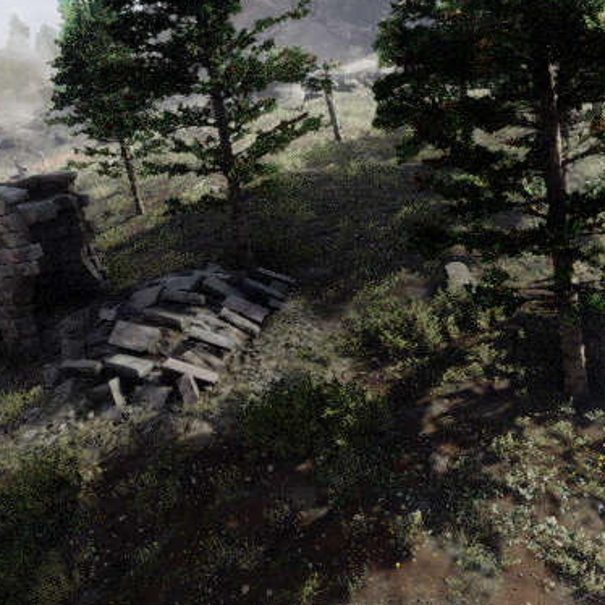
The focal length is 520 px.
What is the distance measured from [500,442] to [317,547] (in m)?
3.26

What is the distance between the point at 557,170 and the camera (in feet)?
26.2

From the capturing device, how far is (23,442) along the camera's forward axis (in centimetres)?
1144

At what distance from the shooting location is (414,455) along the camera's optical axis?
28.2 ft

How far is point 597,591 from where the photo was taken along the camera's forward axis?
6635 mm

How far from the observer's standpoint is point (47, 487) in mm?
9932

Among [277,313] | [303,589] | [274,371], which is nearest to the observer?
[303,589]

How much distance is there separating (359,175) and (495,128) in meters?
14.8

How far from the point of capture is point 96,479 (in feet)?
32.8

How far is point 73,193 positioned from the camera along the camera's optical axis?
15811 millimetres

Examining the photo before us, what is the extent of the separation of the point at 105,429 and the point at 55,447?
1.11 metres

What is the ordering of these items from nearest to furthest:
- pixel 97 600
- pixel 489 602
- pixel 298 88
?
pixel 489 602
pixel 97 600
pixel 298 88

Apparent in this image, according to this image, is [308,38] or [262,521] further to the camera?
[308,38]

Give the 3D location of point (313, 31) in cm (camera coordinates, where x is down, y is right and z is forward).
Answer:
(-3671, 137, 6685)

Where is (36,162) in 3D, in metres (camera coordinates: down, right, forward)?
(-13.28, -25.16, 45.97)

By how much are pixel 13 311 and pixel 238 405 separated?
7519 millimetres

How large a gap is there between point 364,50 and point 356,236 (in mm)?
56990

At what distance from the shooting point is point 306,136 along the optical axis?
32395mm

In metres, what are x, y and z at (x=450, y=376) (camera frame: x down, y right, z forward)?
(1.32, 2.74, 10.15)

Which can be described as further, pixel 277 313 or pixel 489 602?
pixel 277 313

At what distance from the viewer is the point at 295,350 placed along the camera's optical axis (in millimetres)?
11992

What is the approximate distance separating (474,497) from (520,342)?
12.0 ft

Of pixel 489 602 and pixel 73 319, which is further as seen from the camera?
pixel 73 319
